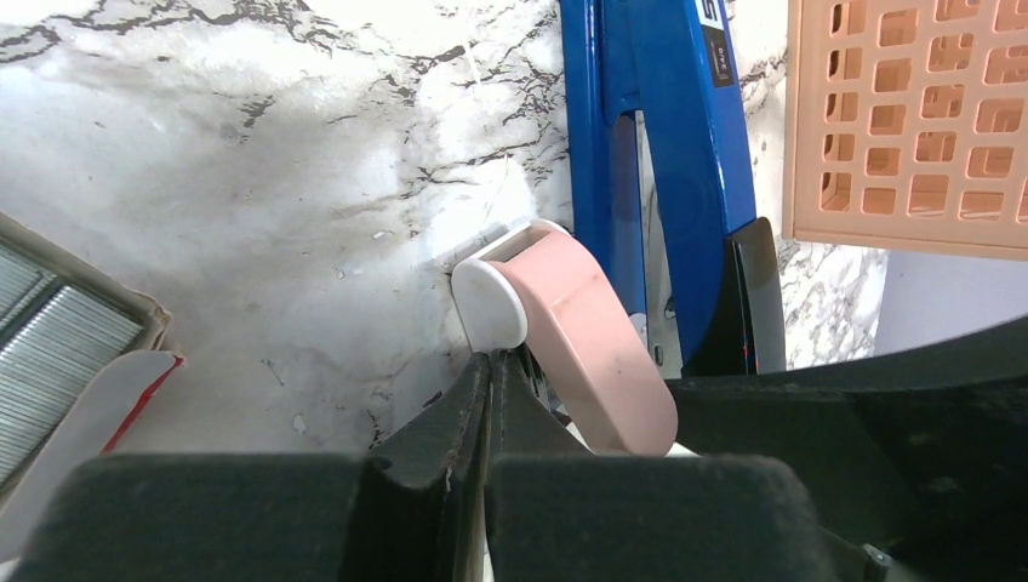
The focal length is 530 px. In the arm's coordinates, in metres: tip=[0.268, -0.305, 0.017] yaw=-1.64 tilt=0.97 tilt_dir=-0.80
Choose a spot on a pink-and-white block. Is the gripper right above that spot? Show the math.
Pink-and-white block: at (570, 338)
Going straight down, the gripper lands at: (493, 363)
Gap right in the picture: about -0.003 m
Gap up in the picture: about 0.014 m
Picture right, in the arm's axes = (cos(yaw), sin(yaw)) = (cos(-1.64), sin(-1.64)) = (-0.069, -0.998)
Picture up, in the arm's axes = (-sin(yaw), cos(yaw)) = (0.998, -0.069)
Move = gap right * picture right + gap up * picture up = -0.003 * (-0.069, -0.998) + 0.014 * (0.998, -0.069) = (0.014, 0.002) m
Goal = tip + move = (0.268, -0.305) + (0.014, 0.002) = (0.282, -0.303) m
Length of the move = sqrt(0.014^2 + 0.002^2) = 0.014 m
Lined up (within 0.02 m)? 0.014 < 0.02, so yes
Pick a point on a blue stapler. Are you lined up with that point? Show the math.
Blue stapler: at (661, 158)
Going straight down, the gripper lands at: (493, 363)
Gap right in the picture: about 0.042 m
Gap up in the picture: about 0.057 m
Picture right, in the arm's axes = (cos(yaw), sin(yaw)) = (cos(-1.64), sin(-1.64)) = (-0.069, -0.998)
Picture up, in the arm's axes = (-sin(yaw), cos(yaw)) = (0.998, -0.069)
Move = gap right * picture right + gap up * picture up = 0.042 * (-0.069, -0.998) + 0.057 * (0.998, -0.069) = (0.054, -0.046) m
Goal = tip + move = (0.268, -0.305) + (0.054, -0.046) = (0.322, -0.351) m
Length of the move = sqrt(0.054^2 + (-0.046)^2) = 0.071 m
Lined up (within 0.02 m)? 0.071 >= 0.02, so no
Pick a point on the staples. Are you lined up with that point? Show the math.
Staples: at (47, 352)
Going straight down, the gripper lands at: (493, 363)
Gap right in the picture: about -0.092 m
Gap up in the picture: about 0.023 m
Picture right, in the arm's axes = (cos(yaw), sin(yaw)) = (cos(-1.64), sin(-1.64)) = (-0.069, -0.998)
Picture up, in the arm's axes = (-sin(yaw), cos(yaw)) = (0.998, -0.069)
Move = gap right * picture right + gap up * picture up = -0.092 * (-0.069, -0.998) + 0.023 * (0.998, -0.069) = (0.029, 0.090) m
Goal = tip + move = (0.268, -0.305) + (0.029, 0.090) = (0.297, -0.215) m
Length of the move = sqrt(0.029^2 + 0.090^2) = 0.095 m
Lined up (within 0.02 m)? 0.095 >= 0.02, so no
